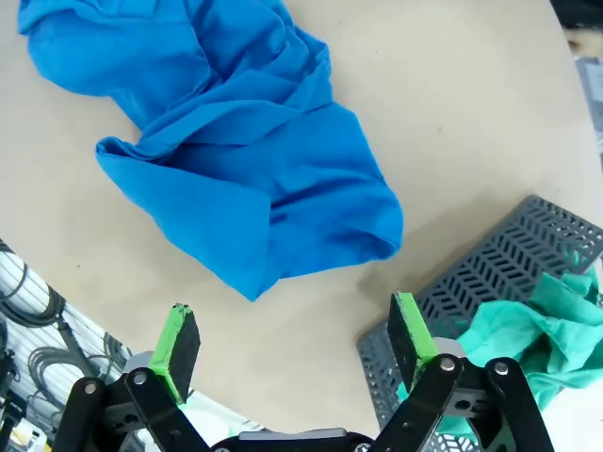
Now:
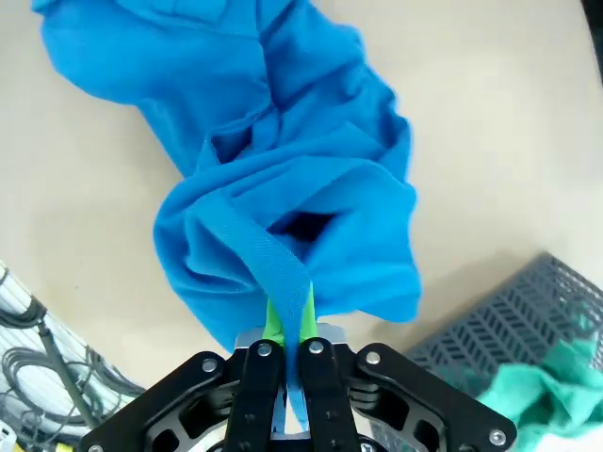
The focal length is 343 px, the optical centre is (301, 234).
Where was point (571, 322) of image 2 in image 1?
[564, 259]
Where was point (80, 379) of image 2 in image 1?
[101, 373]
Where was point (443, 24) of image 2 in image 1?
out of view
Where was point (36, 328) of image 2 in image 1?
[55, 324]
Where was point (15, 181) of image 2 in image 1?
[19, 176]
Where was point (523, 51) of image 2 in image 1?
out of view
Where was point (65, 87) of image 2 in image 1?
[53, 90]
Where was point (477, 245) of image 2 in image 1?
[452, 190]
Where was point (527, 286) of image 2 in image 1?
[516, 230]
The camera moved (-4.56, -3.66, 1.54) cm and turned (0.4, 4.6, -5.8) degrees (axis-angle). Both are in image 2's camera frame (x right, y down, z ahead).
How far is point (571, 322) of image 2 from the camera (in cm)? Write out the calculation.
In image 1: (564, 259)
Lens distortion: too large to triangulate
Depth by eye ≈ 24.4 cm
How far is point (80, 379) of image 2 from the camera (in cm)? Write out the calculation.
In image 1: (101, 373)
Lens distortion: too large to triangulate
Depth by eye ≈ 47.9 cm
